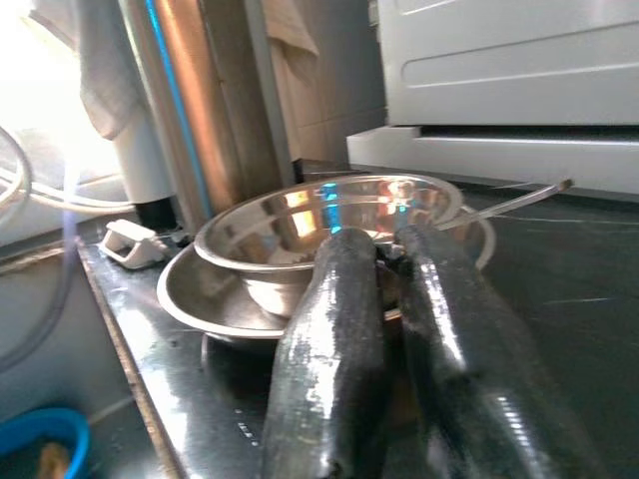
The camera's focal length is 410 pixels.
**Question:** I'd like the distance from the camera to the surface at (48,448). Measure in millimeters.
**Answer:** 434mm

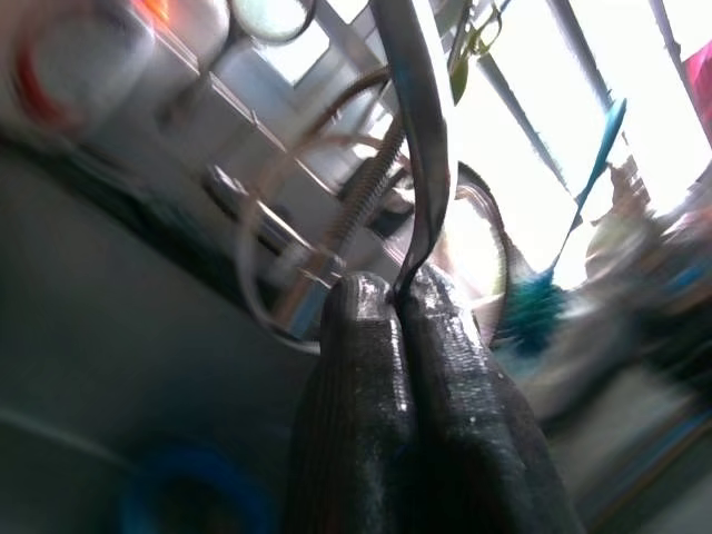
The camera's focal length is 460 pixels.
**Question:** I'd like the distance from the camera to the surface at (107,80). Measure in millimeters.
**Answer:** 334mm

